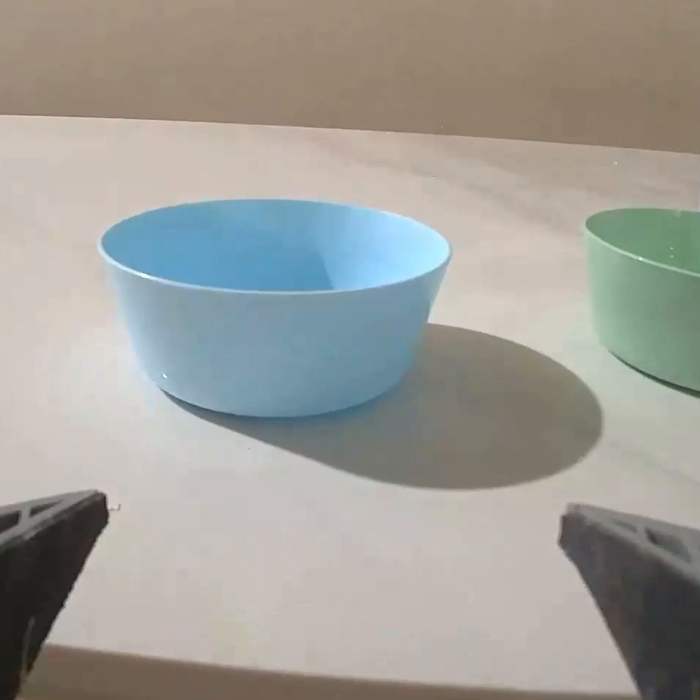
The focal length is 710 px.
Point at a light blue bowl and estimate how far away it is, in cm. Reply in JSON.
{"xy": [265, 308], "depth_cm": 19.1}
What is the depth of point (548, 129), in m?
1.170
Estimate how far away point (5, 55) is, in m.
1.136
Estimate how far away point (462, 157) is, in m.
0.730
